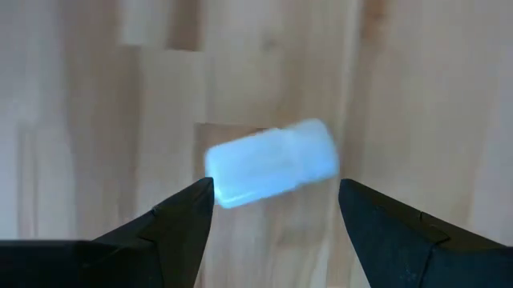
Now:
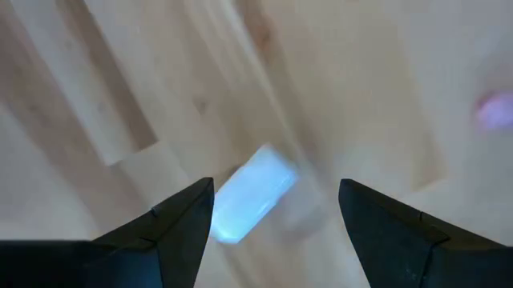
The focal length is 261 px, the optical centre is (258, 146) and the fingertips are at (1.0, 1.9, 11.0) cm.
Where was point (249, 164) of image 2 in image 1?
[290, 129]
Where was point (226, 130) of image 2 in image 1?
[279, 83]
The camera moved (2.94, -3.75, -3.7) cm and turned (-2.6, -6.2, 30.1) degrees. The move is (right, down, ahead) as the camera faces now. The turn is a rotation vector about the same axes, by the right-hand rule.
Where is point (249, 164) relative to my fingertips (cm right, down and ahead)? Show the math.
In image 1: (290, 129)
Lens distortion: small
Corrected for the turn = (290, 129) rotated by (2.6, 6.2, -30.1) degrees = (302, 96)
Disparity in y = 96 - 164 = -68 px
Pixels from centre = 96 - 146 = -50 px
Depth = (focal length · move down - pixels from centre · move ahead) / disparity = (261 · (-3.75) - (-50) · (-3.7)) / (-68) = (-978.75 - 185) / (-68) = -1163.75 / (-68) = 17.1 cm
Right of the camera = (x - centre x) · depth / focal length = (249 - 258) · 17.1 / 261 = -0.6 cm
Down from the camera = (y - centre y) · depth / focal length = (164 - 146) · 17.1 / 261 = 1.2 cm
Offset = (right, down, depth) - fingertips = (-0.6, 1.2, 17.1) - (1.0, 1.9, 11.0) = (-1.6, -0.7, 6.1) cm
Would closing now pinch that exact spot? no
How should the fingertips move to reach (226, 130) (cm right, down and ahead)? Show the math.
In image 1: (279, 83)
Lens distortion: small
Corrected for the turn = (279, 83) rotated by (2.6, 6.2, -30.1) degrees = (268, 61)
Disparity in y = 61 - 130 = -69 px
Pixels from centre = 61 - 146 = -85 px
Depth = (focal length · move down - pixels from centre · move ahead) / disparity = (261 · (-3.75) - (-85) · (-3.7)) / (-69) = (-978.75 - 314.5) / (-69) = -1293.25 / (-69) = 18.7 cm
Right of the camera = (x - centre x) · depth / focal length = (226 - 258) · 18.7 / 261 = -2.3 cm
Down from the camera = (y - centre y) · depth / focal length = (130 - 146) · 18.7 / 261 = -1.1 cm
Offset = (right, down, depth) - fingertips = (-2.3, -1.1, 18.7) - (1.0, 1.9, 11.0) = (-3.3, -3.0, 7.7) cm
Would closing now pinch that exact spot? no
